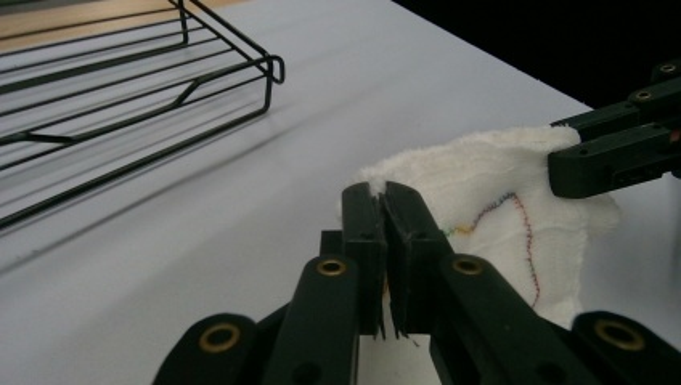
viewer distance to the point at 407,279 ... 7.7 cm
the point at 426,169 depth (from camera) ... 11.7 cm
deeper object, the point at 341,289 vs the point at 190,236 ... the point at 190,236
distance from camera to the point at 113,329 ... 14.4 cm
the point at 652,286 z distance from camera ... 21.3 cm
the point at 151,246 depth ... 17.1 cm
